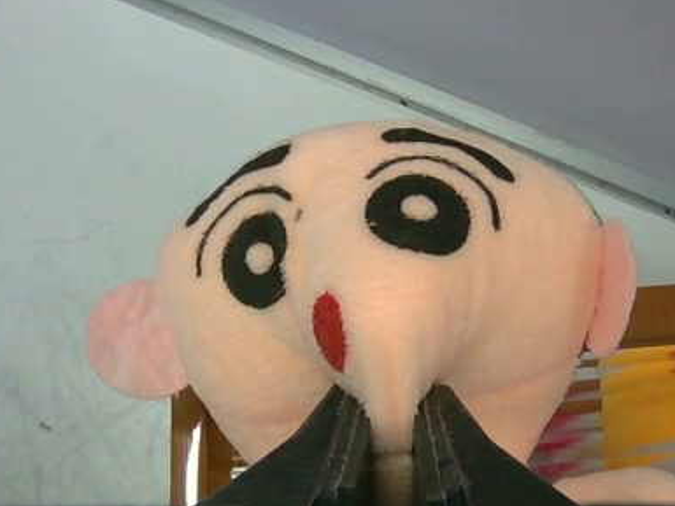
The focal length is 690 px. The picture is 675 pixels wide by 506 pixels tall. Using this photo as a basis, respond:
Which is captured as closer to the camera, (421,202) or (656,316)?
(421,202)

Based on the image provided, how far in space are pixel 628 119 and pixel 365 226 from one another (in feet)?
1.548

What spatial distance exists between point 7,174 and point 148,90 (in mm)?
133

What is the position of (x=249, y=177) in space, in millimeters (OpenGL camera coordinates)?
(-20, 17, -163)

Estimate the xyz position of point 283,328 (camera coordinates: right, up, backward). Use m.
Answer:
(-0.011, -0.016, -0.146)

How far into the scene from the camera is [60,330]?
535 mm

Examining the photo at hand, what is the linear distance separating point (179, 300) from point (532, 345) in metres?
0.080

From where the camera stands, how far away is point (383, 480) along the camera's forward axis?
125 mm

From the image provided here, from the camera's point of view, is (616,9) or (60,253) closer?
(616,9)

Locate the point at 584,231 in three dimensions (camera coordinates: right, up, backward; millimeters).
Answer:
(58, 5, -159)

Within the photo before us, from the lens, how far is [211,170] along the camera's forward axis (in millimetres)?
583

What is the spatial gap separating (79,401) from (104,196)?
16.7 centimetres

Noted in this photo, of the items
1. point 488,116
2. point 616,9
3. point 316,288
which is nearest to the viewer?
point 316,288

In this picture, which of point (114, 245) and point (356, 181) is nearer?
point (356, 181)

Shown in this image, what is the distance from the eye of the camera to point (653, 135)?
1.780 feet

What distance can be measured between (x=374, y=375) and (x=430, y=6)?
1.533 ft

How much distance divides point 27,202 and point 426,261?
0.518m

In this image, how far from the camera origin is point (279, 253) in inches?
5.84

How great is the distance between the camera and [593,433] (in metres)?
0.296

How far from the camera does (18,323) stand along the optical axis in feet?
1.764

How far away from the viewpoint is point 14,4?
654mm

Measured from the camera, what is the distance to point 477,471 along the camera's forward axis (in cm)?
8.8

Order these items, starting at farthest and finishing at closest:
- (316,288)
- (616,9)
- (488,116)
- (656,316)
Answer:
(488,116), (616,9), (656,316), (316,288)
